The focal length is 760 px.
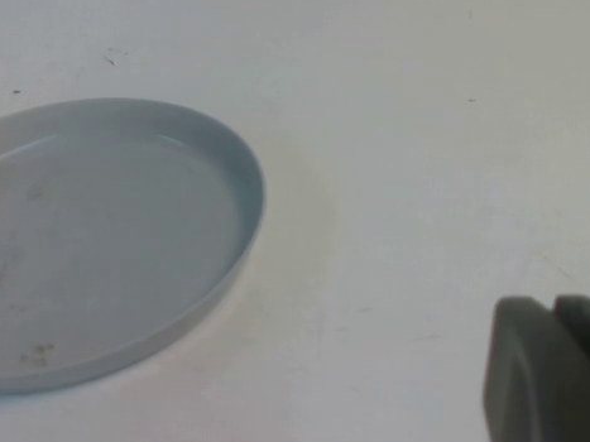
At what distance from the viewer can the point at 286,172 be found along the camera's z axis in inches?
15.27

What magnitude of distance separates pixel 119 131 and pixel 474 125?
19.0 centimetres

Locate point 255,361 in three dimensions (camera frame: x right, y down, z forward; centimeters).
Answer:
(-1.5, 5.5, 29.9)

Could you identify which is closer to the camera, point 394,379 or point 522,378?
point 522,378

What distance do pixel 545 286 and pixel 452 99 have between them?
144mm

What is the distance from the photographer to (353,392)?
286 mm

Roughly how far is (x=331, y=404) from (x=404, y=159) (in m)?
0.152

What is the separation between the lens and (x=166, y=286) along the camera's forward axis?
0.330m

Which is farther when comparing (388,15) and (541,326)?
(388,15)

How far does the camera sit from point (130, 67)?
479mm

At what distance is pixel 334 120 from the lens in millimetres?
420

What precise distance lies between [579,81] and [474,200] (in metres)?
0.121

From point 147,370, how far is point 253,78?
0.217 meters

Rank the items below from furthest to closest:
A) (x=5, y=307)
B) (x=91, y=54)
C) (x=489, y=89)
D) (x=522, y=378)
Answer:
(x=91, y=54) > (x=489, y=89) > (x=5, y=307) > (x=522, y=378)

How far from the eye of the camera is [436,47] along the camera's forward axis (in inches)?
18.57

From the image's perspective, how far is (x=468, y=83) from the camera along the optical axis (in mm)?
438

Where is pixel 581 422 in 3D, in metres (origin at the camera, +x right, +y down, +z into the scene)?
(0.029, 0.021, 0.081)

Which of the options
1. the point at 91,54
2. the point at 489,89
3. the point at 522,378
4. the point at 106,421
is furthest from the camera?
the point at 91,54

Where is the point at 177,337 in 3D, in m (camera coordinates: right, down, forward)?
(-0.047, 0.047, 0.307)

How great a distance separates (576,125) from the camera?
40.2 centimetres

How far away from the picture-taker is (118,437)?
0.277 meters

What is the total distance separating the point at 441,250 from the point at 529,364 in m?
0.243
